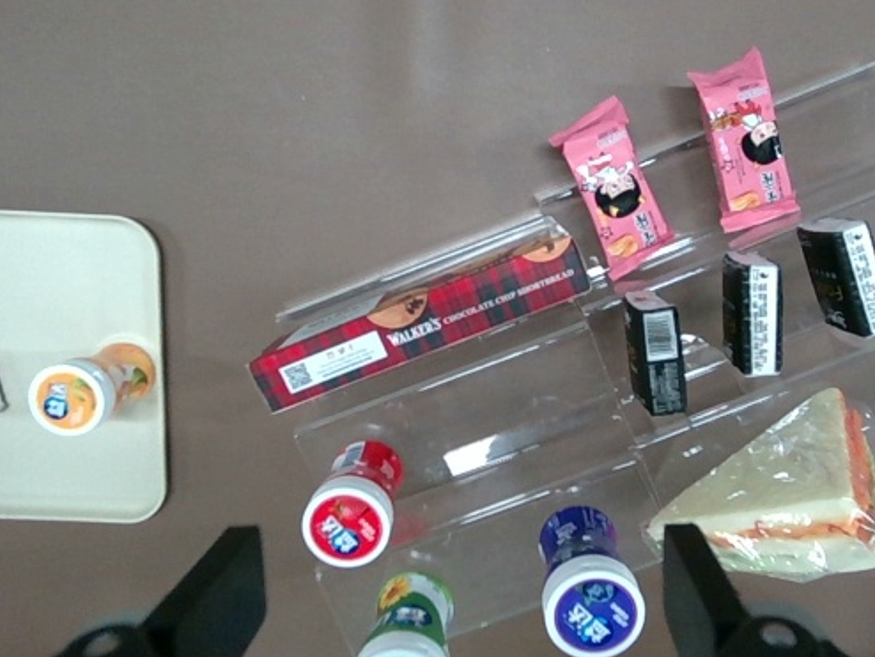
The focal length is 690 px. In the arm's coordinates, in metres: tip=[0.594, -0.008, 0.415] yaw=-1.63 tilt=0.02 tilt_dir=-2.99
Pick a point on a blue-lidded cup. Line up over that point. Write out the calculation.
Blue-lidded cup: at (594, 597)
Spot straight below the gripper: (498, 306)
Error right in the picture: about 0.051 m
Error up in the picture: about -0.141 m
Picture right, in the arm's axes = (cos(yaw), sin(yaw)) = (cos(-1.63), sin(-1.63)) = (-0.059, -0.998)
Picture up, in the arm's axes = (-sin(yaw), cos(yaw)) = (0.998, -0.059)
Move = error right * picture right + error up * picture up = 0.051 * (-0.059, -0.998) + (-0.141) * (0.998, -0.059) = (-0.144, -0.043) m
New position = tip + move = (0.594, -0.008) + (-0.144, -0.043) = (0.450, -0.051) m
Length of the move = sqrt((-0.144)^2 + (-0.043)^2) = 0.150 m
Lined up already (within 0.02 m)? 0.150 >= 0.02, so no
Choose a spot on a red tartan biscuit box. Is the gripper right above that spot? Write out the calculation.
Red tartan biscuit box: at (325, 356)
Spot straight below the gripper: (498, 306)
Error right in the picture: about -0.118 m
Error up in the picture: about -0.032 m
Picture right, in the arm's axes = (cos(yaw), sin(yaw)) = (cos(-1.63), sin(-1.63)) = (-0.059, -0.998)
Picture up, in the arm's axes = (-sin(yaw), cos(yaw)) = (0.998, -0.059)
Move = error right * picture right + error up * picture up = -0.118 * (-0.059, -0.998) + (-0.032) * (0.998, -0.059) = (-0.025, 0.120) m
New position = tip + move = (0.594, -0.008) + (-0.025, 0.120) = (0.569, 0.112) m
Length of the move = sqrt((-0.025)^2 + 0.120^2) = 0.123 m
Lined up (within 0.02 m)? 0.123 >= 0.02, so no
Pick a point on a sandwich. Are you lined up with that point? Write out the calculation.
Sandwich: at (794, 507)
Spot straight below the gripper: (498, 306)
Error right in the picture: about 0.160 m
Error up in the picture: about -0.094 m
Picture right, in the arm's axes = (cos(yaw), sin(yaw)) = (cos(-1.63), sin(-1.63)) = (-0.059, -0.998)
Picture up, in the arm's axes = (-sin(yaw), cos(yaw)) = (0.998, -0.059)
Move = error right * picture right + error up * picture up = 0.160 * (-0.059, -0.998) + (-0.094) * (0.998, -0.059) = (-0.103, -0.154) m
New position = tip + move = (0.594, -0.008) + (-0.103, -0.154) = (0.491, -0.162) m
Length of the move = sqrt((-0.103)^2 + (-0.154)^2) = 0.185 m
Lined up (within 0.02 m)? 0.185 >= 0.02, so no
